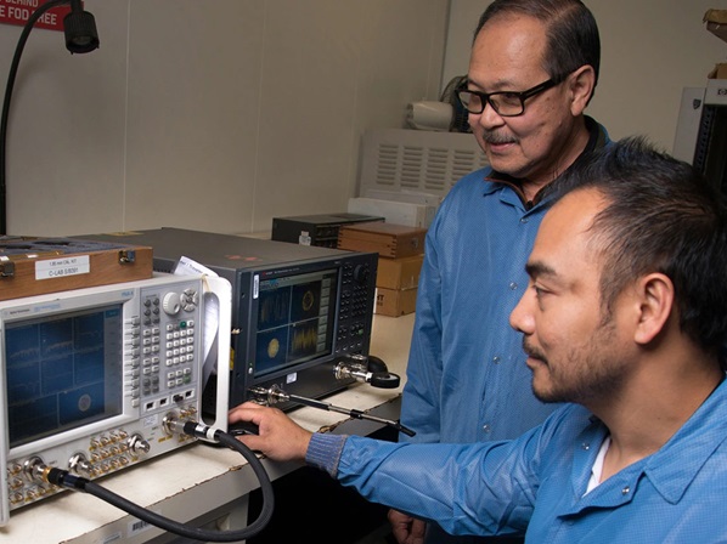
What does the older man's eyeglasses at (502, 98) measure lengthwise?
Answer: approx. 0.15m
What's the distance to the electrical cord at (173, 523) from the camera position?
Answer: approx. 1.11m
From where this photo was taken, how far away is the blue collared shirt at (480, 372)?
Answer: approx. 1.45m
